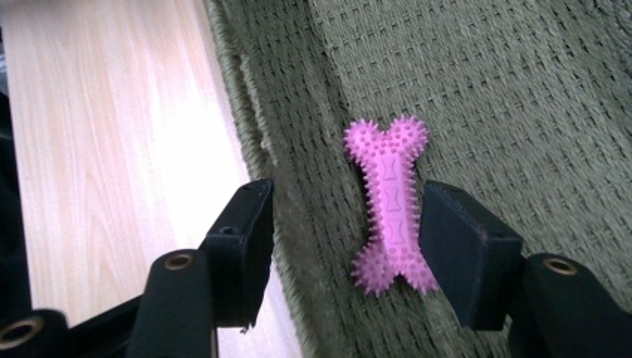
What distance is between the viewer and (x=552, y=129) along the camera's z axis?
0.230 m

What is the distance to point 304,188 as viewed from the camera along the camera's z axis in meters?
0.247

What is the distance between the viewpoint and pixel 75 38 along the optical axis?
0.324 metres

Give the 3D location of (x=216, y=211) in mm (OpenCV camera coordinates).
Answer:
(-79, 26, 261)

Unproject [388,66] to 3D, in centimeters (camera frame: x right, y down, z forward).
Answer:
(5.8, -9.0, 26.0)

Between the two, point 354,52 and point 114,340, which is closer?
point 114,340

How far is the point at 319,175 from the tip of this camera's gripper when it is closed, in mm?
136

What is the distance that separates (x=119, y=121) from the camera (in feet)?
0.964

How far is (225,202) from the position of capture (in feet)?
0.858

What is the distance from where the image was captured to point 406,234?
0.664 feet

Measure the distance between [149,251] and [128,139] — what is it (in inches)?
4.05

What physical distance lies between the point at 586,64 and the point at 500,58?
0.192 feet

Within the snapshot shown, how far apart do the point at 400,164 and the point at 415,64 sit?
95mm

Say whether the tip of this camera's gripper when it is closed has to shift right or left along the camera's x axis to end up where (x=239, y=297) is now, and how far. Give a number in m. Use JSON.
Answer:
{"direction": "left", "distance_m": 0.026}

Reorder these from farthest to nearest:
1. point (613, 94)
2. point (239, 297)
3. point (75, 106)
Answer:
point (75, 106)
point (613, 94)
point (239, 297)

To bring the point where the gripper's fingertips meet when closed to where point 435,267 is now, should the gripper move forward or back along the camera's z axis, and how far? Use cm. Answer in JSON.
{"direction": "back", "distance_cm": 2.1}

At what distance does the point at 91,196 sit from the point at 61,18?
0.198m

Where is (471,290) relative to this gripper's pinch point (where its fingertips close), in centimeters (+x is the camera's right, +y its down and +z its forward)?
(2.7, 1.9, -3.9)

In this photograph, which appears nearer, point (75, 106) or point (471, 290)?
point (471, 290)

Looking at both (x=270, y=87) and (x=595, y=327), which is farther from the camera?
(x=270, y=87)

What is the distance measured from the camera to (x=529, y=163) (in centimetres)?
22.8

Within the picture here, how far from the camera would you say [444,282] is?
0.284ft

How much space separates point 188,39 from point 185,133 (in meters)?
0.093

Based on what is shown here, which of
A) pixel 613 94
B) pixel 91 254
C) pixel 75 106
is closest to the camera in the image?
pixel 613 94

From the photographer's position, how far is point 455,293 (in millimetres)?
81

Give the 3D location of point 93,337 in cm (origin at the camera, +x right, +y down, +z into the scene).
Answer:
(-4.2, 3.0, 6.1)

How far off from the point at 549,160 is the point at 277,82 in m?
0.212
